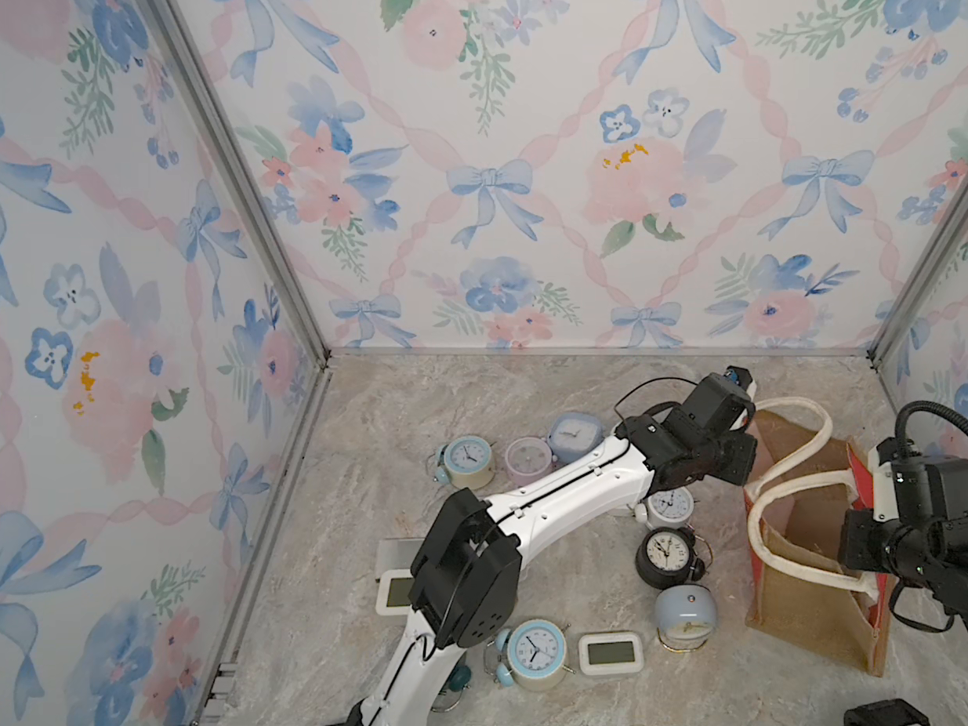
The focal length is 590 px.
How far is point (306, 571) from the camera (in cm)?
93.0
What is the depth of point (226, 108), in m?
0.882
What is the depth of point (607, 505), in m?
0.598
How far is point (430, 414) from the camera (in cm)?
113.6
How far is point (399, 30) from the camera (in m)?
0.811
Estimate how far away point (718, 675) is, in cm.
83.6
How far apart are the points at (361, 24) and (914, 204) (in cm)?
92.4
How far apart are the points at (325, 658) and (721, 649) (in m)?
0.576
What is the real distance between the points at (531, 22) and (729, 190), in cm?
40.9
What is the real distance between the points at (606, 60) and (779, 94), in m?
0.264
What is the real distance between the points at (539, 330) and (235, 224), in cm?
57.6
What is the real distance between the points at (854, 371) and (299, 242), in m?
1.115
